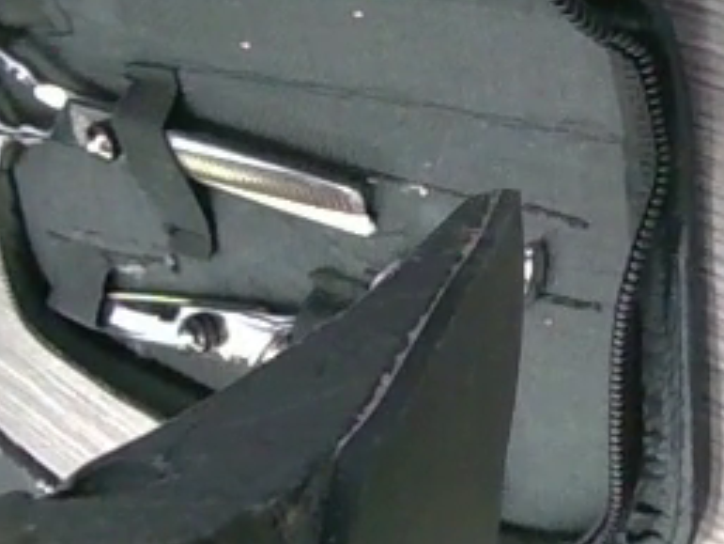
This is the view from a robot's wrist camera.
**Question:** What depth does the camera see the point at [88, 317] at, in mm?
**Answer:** That's 315 millimeters.

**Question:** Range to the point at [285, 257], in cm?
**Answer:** The camera is 25.3 centimeters from the point at [285, 257].

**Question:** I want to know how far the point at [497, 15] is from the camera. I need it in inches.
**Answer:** It's roughly 7.2 inches from the lens.

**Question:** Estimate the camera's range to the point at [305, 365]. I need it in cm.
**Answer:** It's about 11.2 centimeters away.

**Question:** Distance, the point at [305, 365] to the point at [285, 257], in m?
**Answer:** Roughly 0.142 meters in a straight line.

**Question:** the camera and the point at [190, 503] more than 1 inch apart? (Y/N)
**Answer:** Y.

